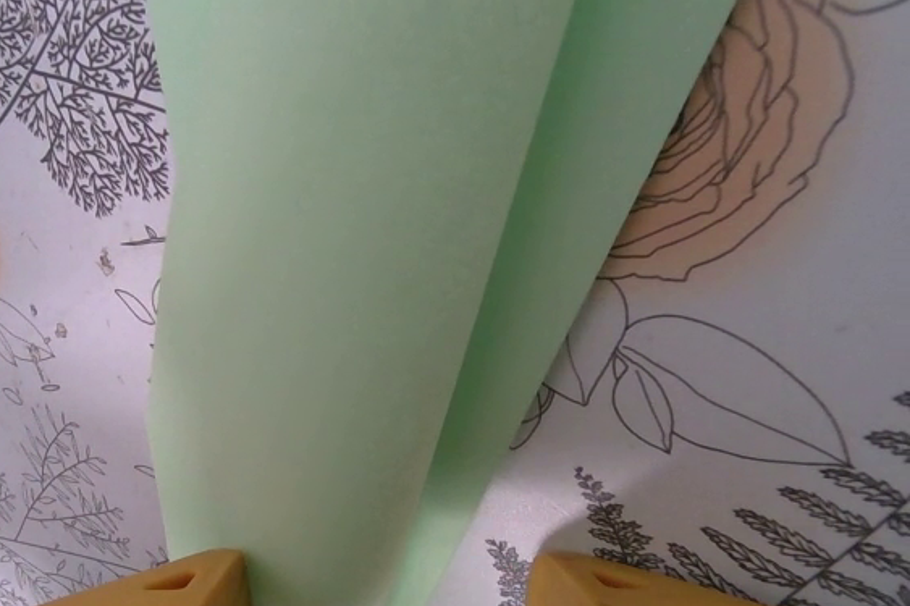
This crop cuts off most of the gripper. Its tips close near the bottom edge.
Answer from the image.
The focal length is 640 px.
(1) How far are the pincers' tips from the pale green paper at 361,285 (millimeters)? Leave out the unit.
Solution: 46
